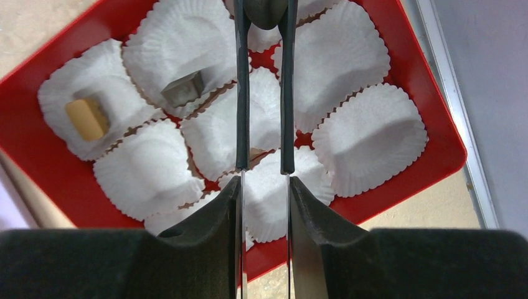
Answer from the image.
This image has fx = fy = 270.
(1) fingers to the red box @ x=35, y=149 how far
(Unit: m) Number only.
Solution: 0.166
